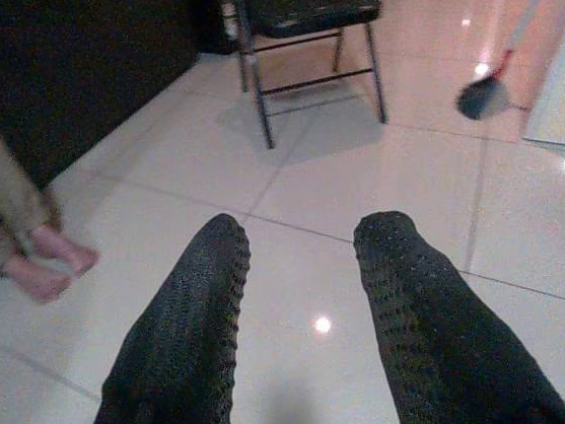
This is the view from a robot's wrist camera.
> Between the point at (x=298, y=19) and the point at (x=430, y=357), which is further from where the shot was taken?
The point at (x=298, y=19).
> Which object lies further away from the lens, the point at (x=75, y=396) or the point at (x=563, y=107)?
The point at (x=563, y=107).
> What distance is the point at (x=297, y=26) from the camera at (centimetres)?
108.3 centimetres.
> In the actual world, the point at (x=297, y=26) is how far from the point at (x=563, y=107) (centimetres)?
74.8 centimetres.
